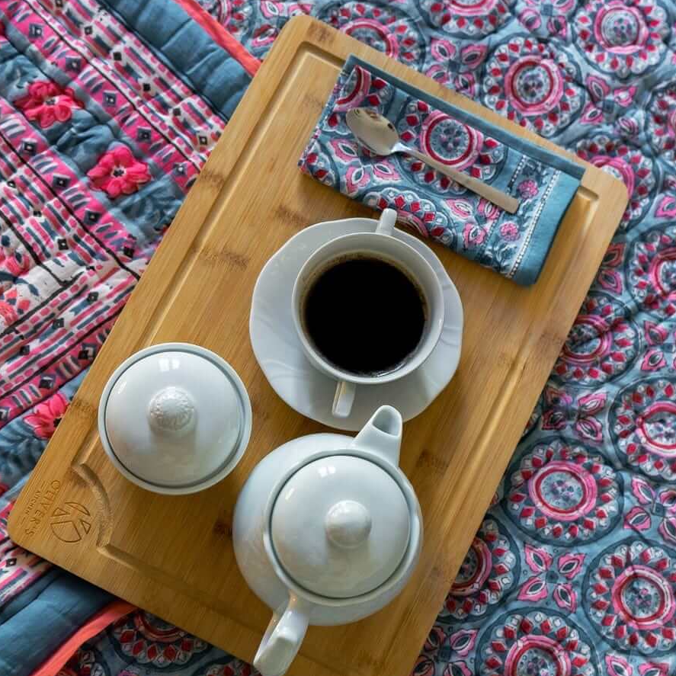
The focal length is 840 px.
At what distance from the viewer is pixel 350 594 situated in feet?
2.03

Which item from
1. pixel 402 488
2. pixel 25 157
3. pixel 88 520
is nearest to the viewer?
pixel 402 488

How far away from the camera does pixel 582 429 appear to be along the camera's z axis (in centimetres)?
89

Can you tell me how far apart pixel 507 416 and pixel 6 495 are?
1.64 ft

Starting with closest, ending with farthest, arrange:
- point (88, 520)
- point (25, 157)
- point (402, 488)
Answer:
point (402, 488) < point (88, 520) < point (25, 157)

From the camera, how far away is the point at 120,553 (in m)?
0.75

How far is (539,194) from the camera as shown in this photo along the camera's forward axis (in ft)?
2.66

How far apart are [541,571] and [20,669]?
523mm

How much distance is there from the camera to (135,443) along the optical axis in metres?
0.66

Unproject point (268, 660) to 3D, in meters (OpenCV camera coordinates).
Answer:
(-0.05, 0.23, 0.59)

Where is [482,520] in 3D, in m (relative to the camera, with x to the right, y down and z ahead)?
(0.14, 0.18, 0.81)

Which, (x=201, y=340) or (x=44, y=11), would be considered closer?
(x=201, y=340)

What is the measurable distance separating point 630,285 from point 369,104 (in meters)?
0.35

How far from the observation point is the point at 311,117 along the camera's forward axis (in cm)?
82

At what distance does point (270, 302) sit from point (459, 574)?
349 millimetres

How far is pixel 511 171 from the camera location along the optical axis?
0.81m

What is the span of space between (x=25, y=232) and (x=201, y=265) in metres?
0.23

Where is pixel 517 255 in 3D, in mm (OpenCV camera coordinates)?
(167, -76, 792)

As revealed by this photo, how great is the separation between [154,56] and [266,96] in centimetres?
18

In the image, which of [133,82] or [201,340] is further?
[133,82]

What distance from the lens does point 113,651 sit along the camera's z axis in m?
0.82

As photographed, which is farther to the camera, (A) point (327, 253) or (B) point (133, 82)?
(B) point (133, 82)

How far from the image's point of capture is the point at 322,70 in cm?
83
